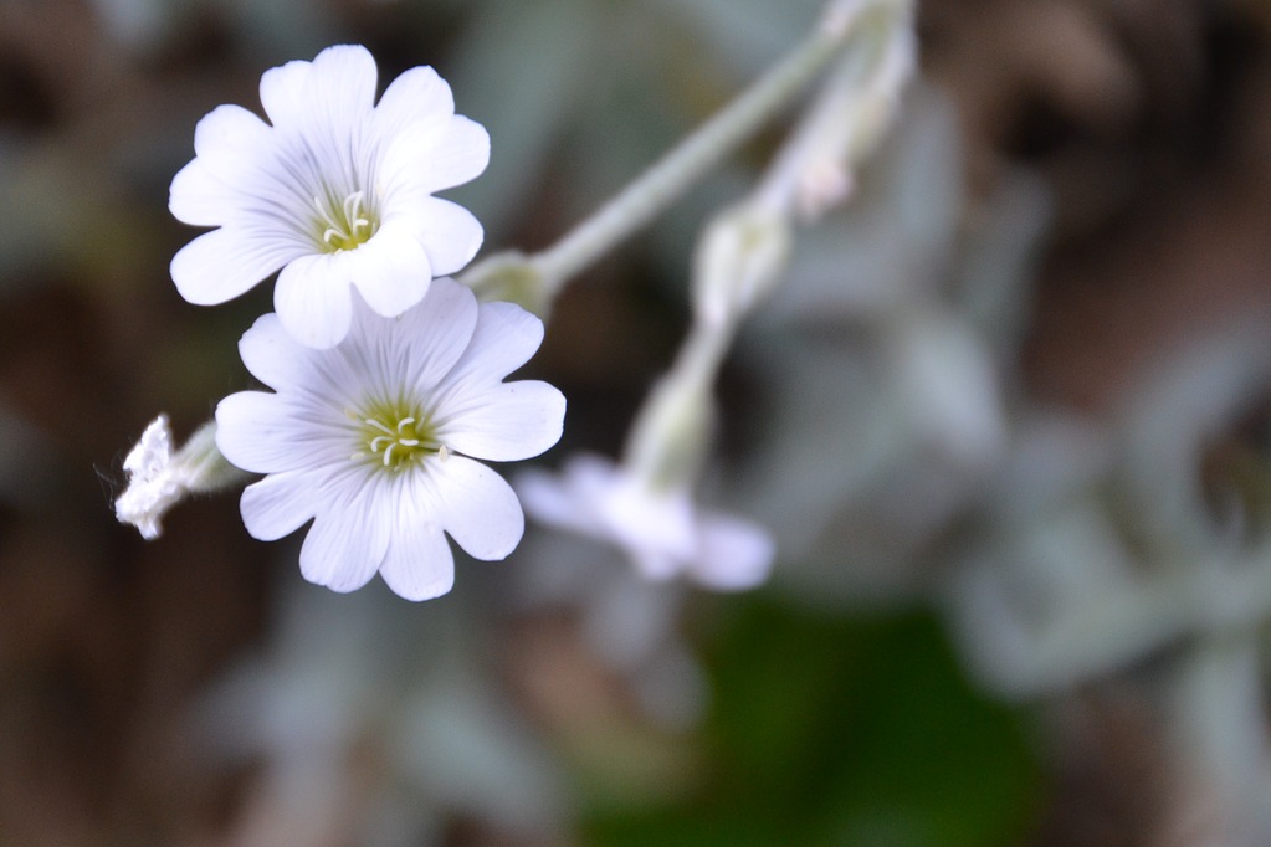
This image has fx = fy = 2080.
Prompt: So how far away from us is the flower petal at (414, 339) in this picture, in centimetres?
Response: 10.9 cm.

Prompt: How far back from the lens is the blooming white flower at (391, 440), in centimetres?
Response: 11.4 cm.

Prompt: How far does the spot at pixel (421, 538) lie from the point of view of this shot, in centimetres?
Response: 10.9 cm.

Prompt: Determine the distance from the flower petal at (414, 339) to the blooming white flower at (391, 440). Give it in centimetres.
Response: 0.7 cm.

